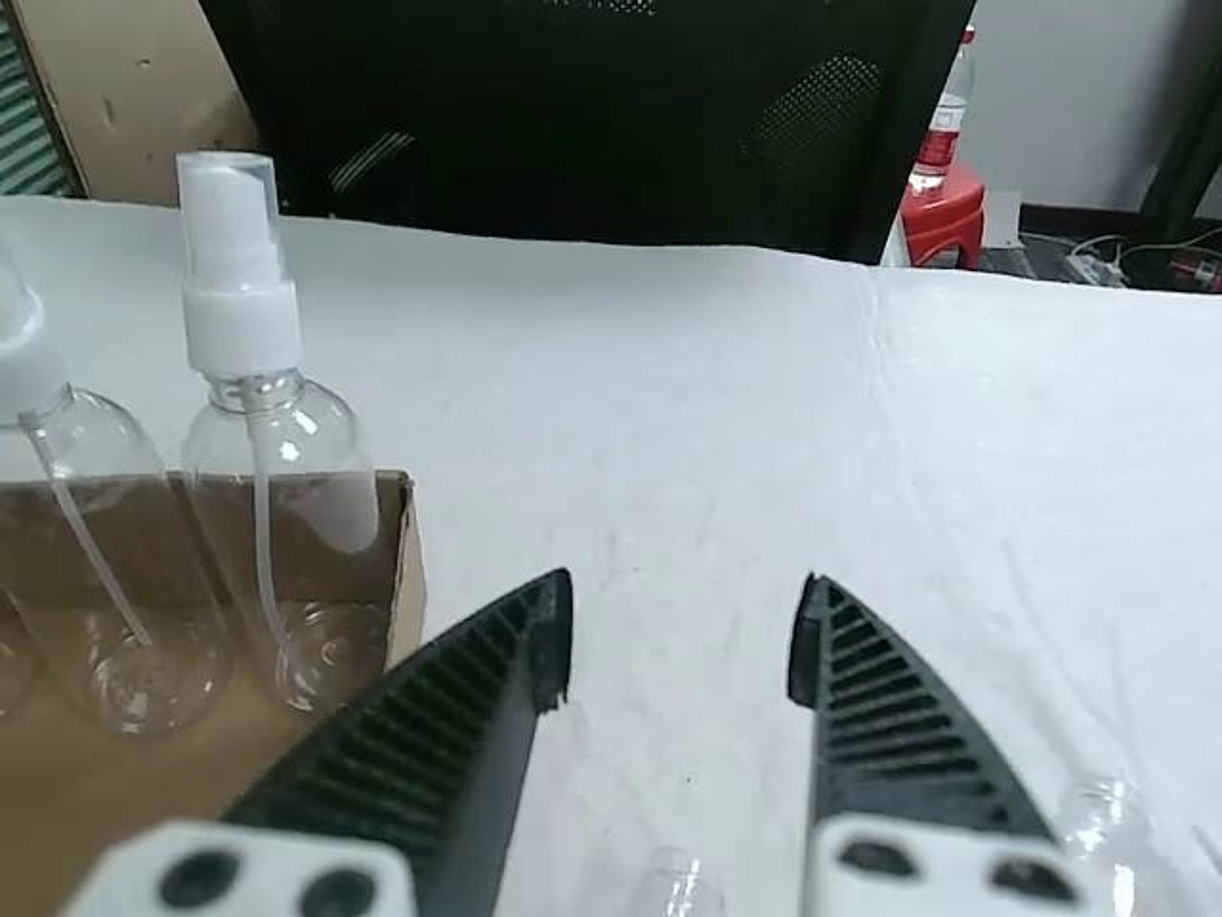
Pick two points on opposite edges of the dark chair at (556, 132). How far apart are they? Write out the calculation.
Physical size ≈ 45.1 cm
Edges: (258, 132), (925, 132)
Size in pixels = 925 - 258 = 667 px
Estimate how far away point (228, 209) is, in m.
0.173
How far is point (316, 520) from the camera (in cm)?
20.9
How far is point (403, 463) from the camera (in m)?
0.323
